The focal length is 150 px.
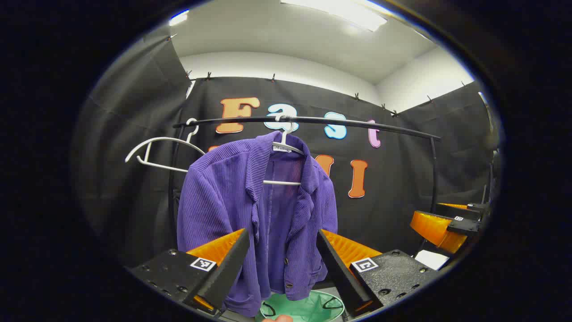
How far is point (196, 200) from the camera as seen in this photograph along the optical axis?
0.635 ft

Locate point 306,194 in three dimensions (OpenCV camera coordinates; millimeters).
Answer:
(52, 86, 340)

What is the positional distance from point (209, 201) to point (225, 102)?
37.38 inches

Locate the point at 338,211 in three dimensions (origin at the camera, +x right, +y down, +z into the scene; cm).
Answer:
(34.6, 35.3, 83.8)

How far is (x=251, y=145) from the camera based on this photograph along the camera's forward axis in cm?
27.6

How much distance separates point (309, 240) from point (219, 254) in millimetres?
305

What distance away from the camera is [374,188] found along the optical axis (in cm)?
79.8

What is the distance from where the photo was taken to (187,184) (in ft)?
0.665

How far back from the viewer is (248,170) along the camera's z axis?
0.249 meters

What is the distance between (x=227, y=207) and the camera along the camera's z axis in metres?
0.239

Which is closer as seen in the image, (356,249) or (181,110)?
(356,249)

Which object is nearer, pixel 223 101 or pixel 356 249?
pixel 356 249

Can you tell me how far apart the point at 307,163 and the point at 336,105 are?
0.888 metres

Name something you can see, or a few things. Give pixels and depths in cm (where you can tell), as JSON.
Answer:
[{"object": "rail", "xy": [308, 120], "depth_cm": 34.6}, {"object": "ceiling light", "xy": [333, 11]}, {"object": "jacket", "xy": [254, 209], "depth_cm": 24.5}]

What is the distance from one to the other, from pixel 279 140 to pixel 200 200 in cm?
23.0

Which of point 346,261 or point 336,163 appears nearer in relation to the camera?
point 346,261

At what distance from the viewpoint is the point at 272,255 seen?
1.021 feet

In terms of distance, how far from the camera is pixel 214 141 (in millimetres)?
843
